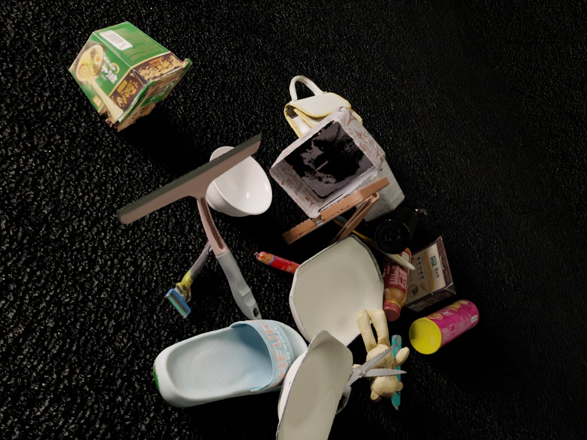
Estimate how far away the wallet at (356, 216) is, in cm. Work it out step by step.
Edge pixels: (376, 192), (334, 243)
True size across the line of sight ≈ 12.0 cm
Size in pixels = √((376 - 334)² + (243 - 192)²) = 66 px
Focal length ≈ 560 px
Distance from the camera = focal length · true size / size in pixels = 560 · 12.0 / 66 = 101.8 cm
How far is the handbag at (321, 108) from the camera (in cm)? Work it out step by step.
Edge pixels: (293, 131), (347, 100)
True size across the line of sight ≈ 13.1 cm
Size in pixels = √((347 - 293)² + (131 - 100)²) = 62 px
Distance from the camera = focal length · true size / size in pixels = 560 · 13.1 / 62 = 118.3 cm
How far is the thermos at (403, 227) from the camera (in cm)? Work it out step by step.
Edge pixels: (408, 206), (383, 253)
True size across the line of sight ≈ 11.0 cm
Size in pixels = √((408 - 383)² + (253 - 206)²) = 53 px
Distance from the camera = focal length · true size / size in pixels = 560 · 11.0 / 53 = 116.2 cm
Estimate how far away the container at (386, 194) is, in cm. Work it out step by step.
Edge pixels: (382, 162), (402, 201)
True size across the line of sight ≈ 9.4 cm
Size in pixels = √((402 - 382)² + (201 - 162)²) = 44 px
Distance from the camera = focal length · true size / size in pixels = 560 · 9.4 / 44 = 119.6 cm
